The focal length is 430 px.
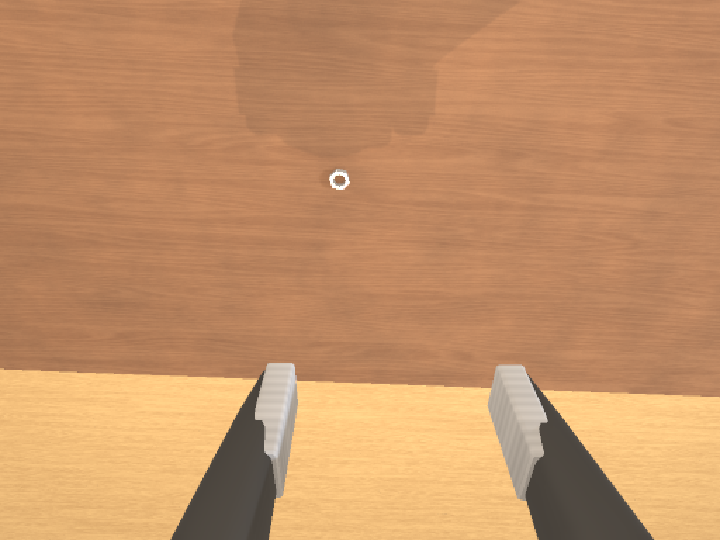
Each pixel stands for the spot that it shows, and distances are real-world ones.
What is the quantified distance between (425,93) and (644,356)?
1.040ft

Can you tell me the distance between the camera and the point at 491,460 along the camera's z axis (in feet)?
5.302

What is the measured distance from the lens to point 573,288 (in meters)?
0.362

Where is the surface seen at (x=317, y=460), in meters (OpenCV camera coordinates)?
(-0.160, 0.711, 1.610)

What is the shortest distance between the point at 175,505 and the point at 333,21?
1.988 meters

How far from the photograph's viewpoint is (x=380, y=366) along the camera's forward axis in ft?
1.325

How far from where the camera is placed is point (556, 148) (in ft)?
0.996

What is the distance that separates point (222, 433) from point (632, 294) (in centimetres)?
148.2

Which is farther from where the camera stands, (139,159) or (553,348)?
(553,348)

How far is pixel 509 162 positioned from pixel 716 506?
7.396 ft

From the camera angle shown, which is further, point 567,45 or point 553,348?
point 553,348

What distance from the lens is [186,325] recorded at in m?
0.379

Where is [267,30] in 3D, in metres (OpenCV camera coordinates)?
(-0.057, -0.148, 0.266)

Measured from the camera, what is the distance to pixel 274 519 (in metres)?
1.799

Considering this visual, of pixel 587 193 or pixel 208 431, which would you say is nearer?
pixel 587 193

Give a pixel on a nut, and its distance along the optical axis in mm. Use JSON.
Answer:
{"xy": [336, 184], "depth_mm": 311}

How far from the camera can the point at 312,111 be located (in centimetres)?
29.0

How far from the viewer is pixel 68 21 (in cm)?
26.4
